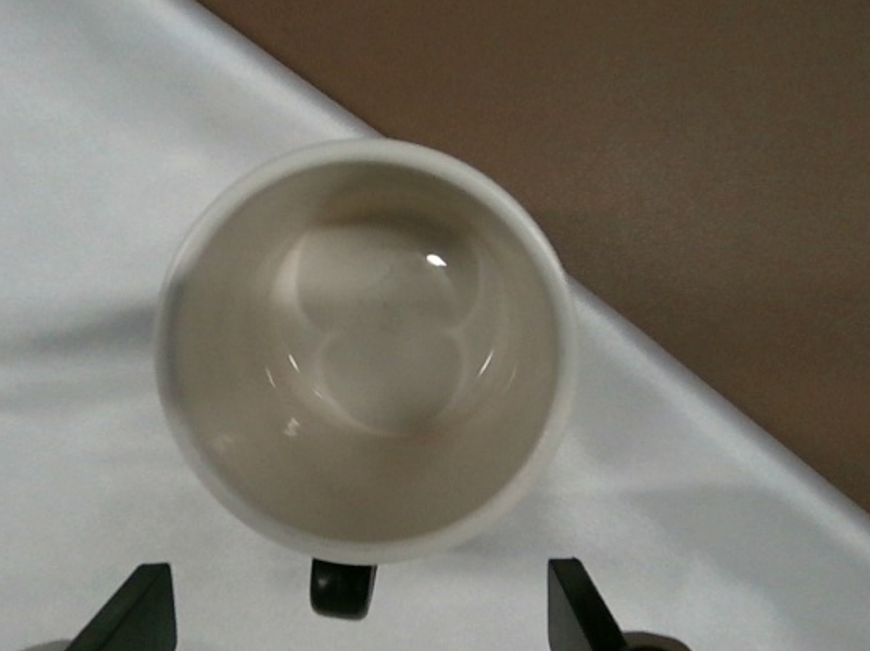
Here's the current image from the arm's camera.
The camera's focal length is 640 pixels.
Prompt: Gripper pointing at the cup at pixel (365, 336) with under 40mm of offset from its axis? Answer in JSON.
Response: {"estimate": false}

Prompt: does the gripper's pointing line pass within 20mm of the black handle at pixel (340, 589)
Answer in JSON.
Response: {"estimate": false}

Prompt: On the wrist camera, does the arm need to shift up or down to be pointed dead at the cloth at pixel (66, 107)? Answer in JSON.
Response: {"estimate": "up"}

Prompt: Does the cloth at pixel (66, 107) appear on the left or right relative to the tool tip? Answer in JSON.
Response: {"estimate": "left"}

Prompt: How far must I push the gripper forward so the fingertips line up with the black handle at pixel (340, 589), in millimeters? Answer in JSON.
Response: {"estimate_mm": 58}

Prompt: how far do the fingers have to go forward to get to the cup at pixel (365, 336)
In millimeters, please. Answer in JSON.
Response: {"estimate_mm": 66}

